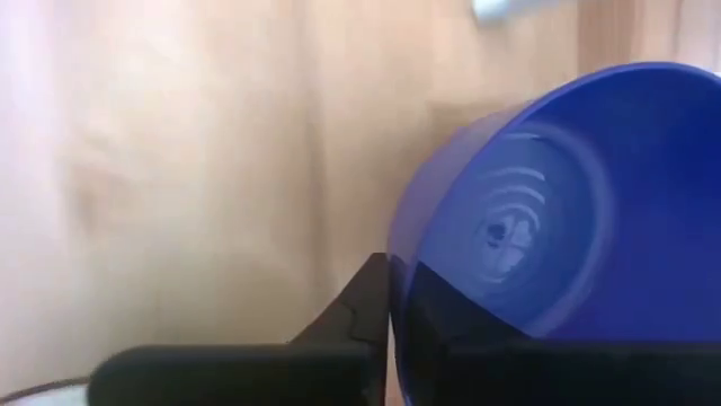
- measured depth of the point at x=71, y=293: 5 inches
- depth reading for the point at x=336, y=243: 6 inches
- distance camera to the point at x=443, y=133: 6 inches
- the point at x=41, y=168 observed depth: 5 inches
